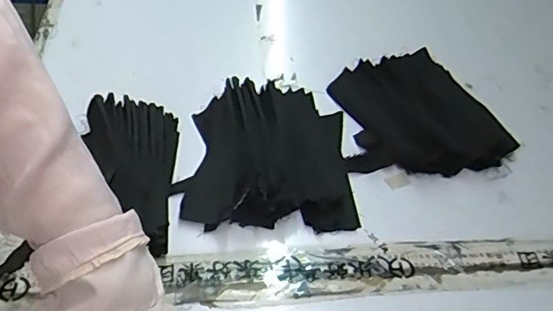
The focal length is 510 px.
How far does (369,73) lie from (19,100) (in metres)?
0.503

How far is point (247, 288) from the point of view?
53.0 centimetres

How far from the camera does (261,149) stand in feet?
1.936

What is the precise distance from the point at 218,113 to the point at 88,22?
19.47 inches

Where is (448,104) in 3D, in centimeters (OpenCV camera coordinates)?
(24.7, -7.3, 72.6)

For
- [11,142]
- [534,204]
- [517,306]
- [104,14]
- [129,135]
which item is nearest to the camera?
[11,142]

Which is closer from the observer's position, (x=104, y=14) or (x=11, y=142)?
(x=11, y=142)

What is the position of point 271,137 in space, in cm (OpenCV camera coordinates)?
(-0.6, -2.2, 62.4)

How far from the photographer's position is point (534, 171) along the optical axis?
2.713ft

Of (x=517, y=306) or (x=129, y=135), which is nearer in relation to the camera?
(x=517, y=306)

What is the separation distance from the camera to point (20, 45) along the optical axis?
13.14 inches

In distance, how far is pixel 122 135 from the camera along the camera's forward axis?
612 millimetres

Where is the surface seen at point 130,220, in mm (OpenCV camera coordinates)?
(-108, 48, 375)

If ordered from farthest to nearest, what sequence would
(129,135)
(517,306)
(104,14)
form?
(104,14) > (129,135) > (517,306)

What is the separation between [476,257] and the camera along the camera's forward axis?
1.894ft

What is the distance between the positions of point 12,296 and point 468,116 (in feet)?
2.000

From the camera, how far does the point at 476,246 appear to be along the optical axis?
0.585 m

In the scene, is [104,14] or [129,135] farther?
[104,14]

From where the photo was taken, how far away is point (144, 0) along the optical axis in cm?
101.0

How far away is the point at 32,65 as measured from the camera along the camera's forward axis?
33.8cm

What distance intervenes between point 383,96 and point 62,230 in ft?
1.576

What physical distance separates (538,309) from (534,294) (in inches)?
0.76

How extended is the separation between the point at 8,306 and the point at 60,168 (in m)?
0.249
